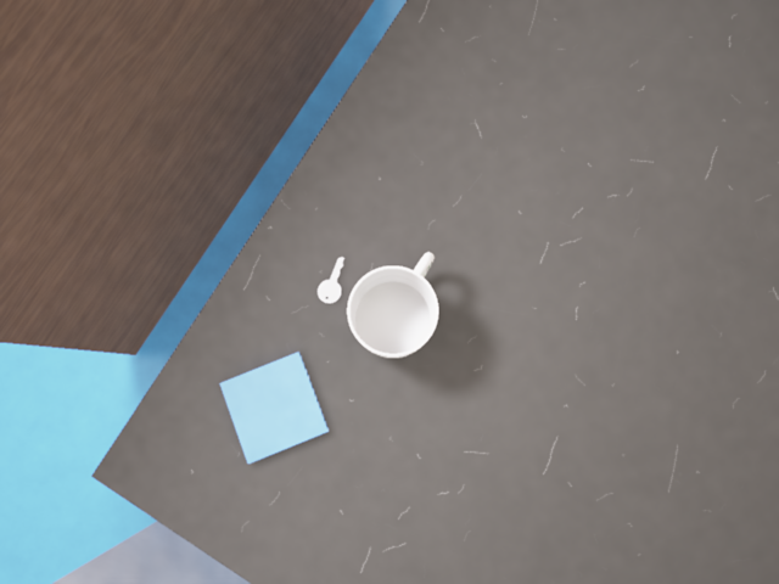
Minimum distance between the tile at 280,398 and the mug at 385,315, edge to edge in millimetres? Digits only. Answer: 66
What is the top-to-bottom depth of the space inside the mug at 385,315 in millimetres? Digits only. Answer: 73
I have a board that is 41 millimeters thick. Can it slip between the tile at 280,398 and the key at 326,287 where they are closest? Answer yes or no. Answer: Yes
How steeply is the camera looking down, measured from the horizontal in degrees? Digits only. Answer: 81
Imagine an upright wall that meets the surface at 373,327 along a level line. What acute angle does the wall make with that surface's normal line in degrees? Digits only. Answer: 0
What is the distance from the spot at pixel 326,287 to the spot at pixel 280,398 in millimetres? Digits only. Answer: 130
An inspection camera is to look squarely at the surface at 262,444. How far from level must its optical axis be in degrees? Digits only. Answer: 90
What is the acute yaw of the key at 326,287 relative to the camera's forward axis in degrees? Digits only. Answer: 7
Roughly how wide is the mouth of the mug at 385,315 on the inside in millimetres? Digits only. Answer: 85
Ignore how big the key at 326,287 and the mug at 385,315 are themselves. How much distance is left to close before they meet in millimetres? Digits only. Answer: 21
